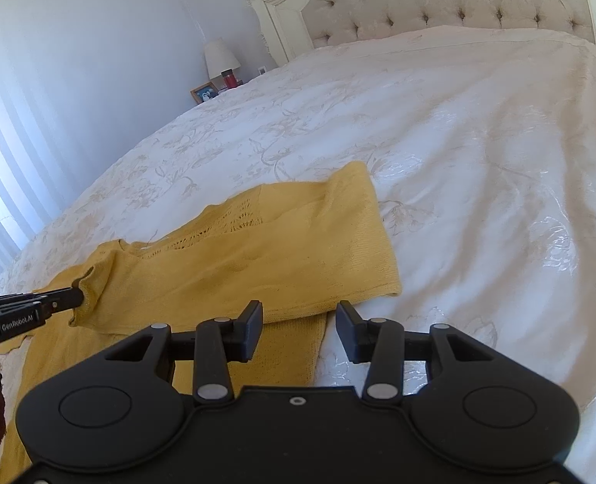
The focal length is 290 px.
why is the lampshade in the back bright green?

It isn't green, the lampshade is white or cream.

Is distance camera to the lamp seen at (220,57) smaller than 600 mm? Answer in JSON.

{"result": false}

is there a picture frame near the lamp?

Yes, there is.

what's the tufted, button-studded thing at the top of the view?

It's the headboard of a bed.

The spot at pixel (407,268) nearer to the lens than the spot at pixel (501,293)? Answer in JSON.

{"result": false}

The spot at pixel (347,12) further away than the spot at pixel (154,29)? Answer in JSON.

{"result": false}

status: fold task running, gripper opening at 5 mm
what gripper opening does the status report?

5 mm

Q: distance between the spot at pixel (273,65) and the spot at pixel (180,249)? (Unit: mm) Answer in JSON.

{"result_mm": 1592}

